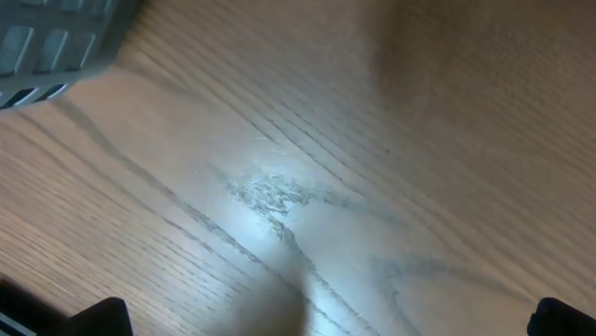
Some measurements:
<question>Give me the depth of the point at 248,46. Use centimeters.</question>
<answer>~25.2 cm.</answer>
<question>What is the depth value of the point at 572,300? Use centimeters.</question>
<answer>~24.8 cm.</answer>
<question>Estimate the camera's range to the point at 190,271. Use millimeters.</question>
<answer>~292 mm.</answer>
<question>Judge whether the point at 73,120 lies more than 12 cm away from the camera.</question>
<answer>Yes.</answer>
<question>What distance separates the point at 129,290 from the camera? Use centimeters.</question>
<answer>~30.5 cm.</answer>
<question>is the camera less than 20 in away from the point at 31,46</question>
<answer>Yes.</answer>
